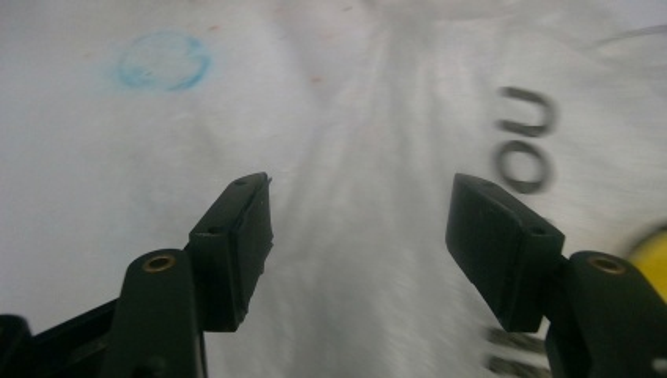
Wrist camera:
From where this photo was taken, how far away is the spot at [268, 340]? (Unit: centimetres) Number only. 13.1
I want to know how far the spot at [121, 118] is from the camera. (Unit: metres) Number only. 0.167
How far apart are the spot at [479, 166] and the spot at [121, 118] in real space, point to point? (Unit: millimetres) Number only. 177
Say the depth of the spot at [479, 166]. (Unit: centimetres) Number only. 16.7
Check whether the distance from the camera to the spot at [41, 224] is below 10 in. Yep
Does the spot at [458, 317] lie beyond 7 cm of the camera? Yep
